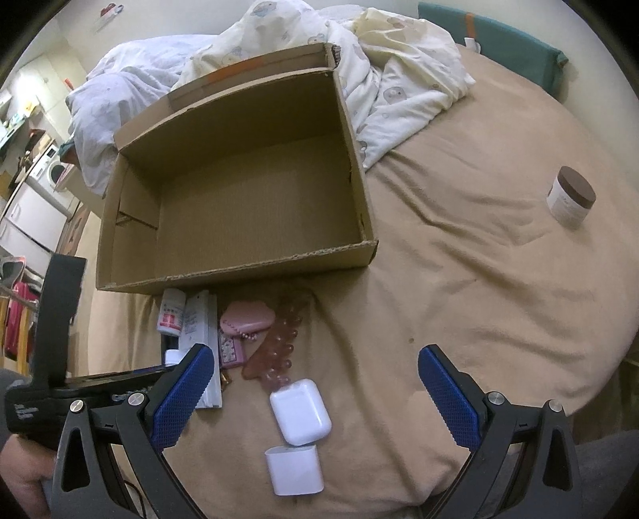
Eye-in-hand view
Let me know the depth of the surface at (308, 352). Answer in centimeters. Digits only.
21.4
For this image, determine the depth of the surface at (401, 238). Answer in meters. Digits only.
0.247
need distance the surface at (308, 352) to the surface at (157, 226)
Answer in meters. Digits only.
0.276
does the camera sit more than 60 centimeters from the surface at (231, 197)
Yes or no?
No
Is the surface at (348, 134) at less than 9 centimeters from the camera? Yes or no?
No
